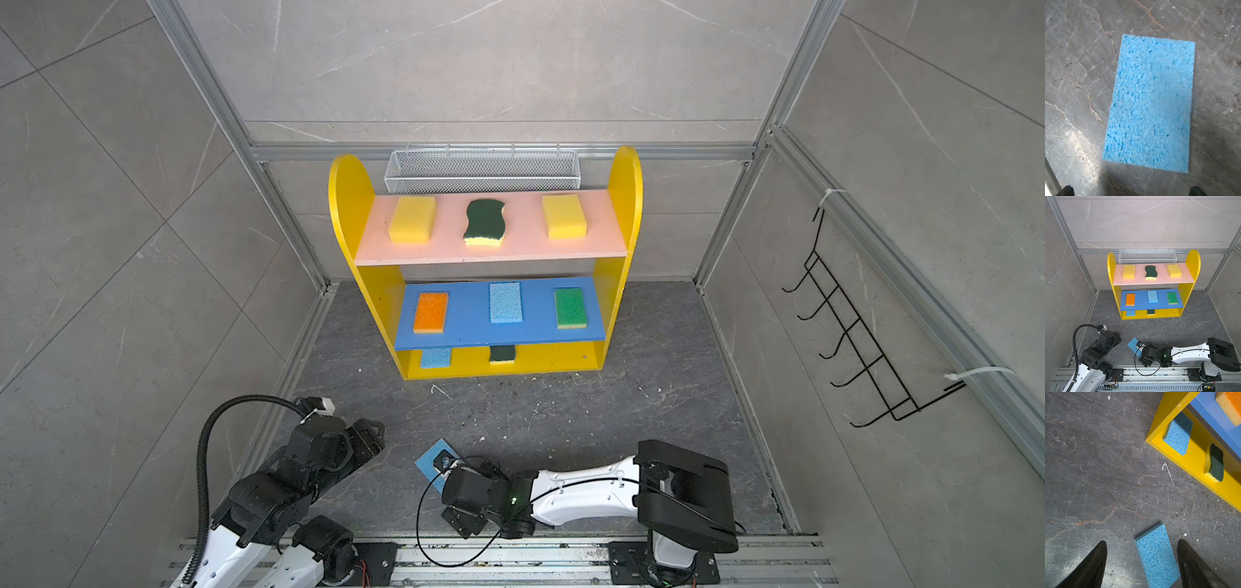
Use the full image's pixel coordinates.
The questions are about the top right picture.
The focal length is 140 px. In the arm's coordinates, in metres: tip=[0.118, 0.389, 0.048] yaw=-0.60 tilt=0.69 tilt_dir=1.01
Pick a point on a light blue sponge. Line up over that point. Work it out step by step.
Light blue sponge: at (1150, 102)
Spot straight below the gripper: (1131, 179)
Gap right in the image ≈ 0.018 m
Gap up in the image ≈ 0.068 m
Image right, in the arm's axes = (cos(yaw), sin(yaw)) = (cos(-0.60), sin(-0.60)) = (0.825, -0.565)
Image up, in the arm's axes = (-sin(yaw), cos(yaw)) = (0.565, 0.825)
Move = gap right × image right + gap up × image up = 0.018 × (0.825, -0.565) + 0.068 × (0.565, 0.825) = (0.053, 0.046) m
New position = tip + move = (0.118, 0.389) + (0.053, 0.046) = (0.171, 0.435) m
Length of the move = √(0.053² + 0.046²) = 0.070 m
Already lined up (within 0.02 m)? 0.070 ≥ 0.02, so no
